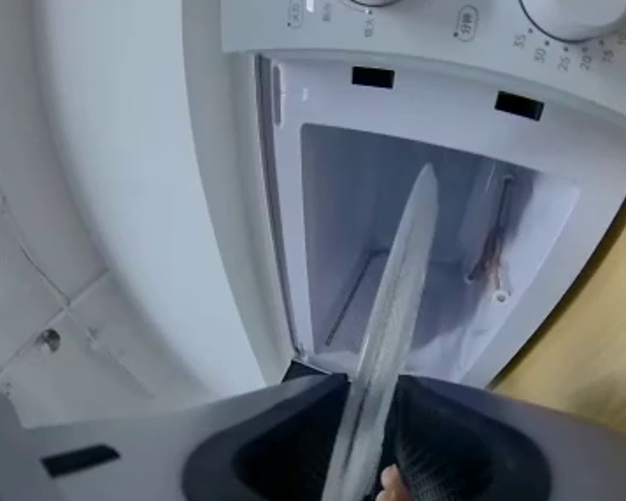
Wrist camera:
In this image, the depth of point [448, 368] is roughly 29 centimeters.
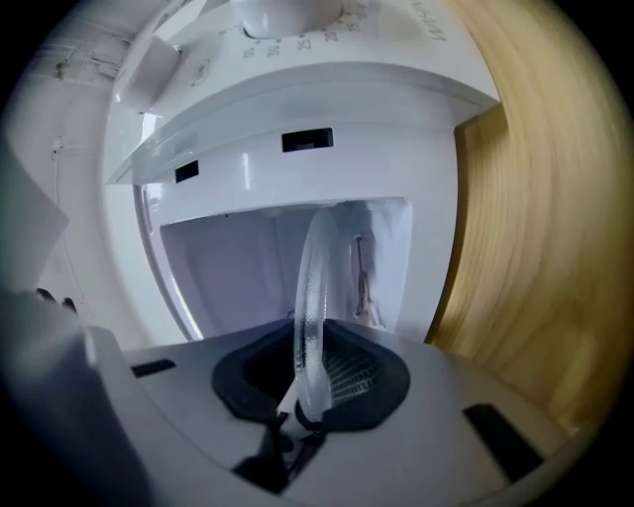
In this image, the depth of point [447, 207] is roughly 6 centimeters.
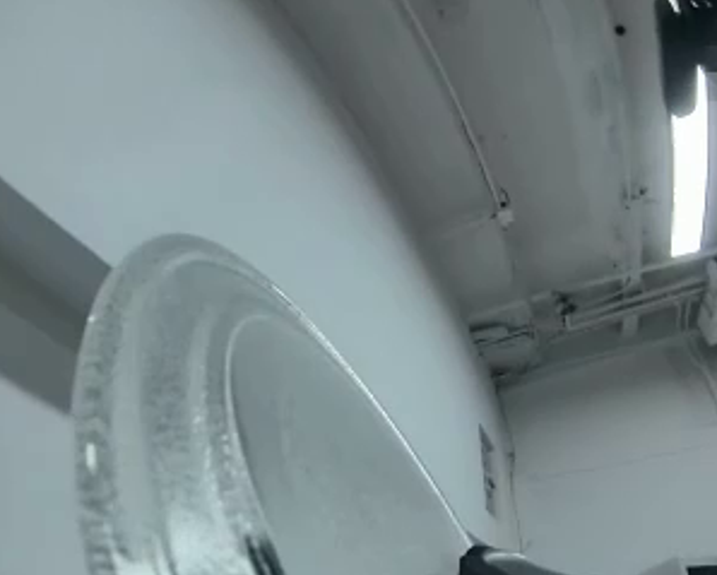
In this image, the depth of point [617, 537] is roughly 183 centimeters.
